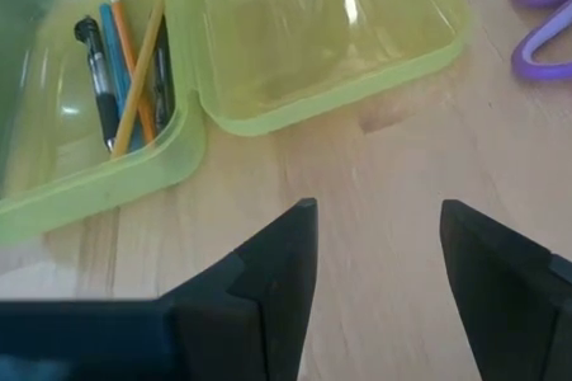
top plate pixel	Not in view.
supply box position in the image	256,41
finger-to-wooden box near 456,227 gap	Not found.
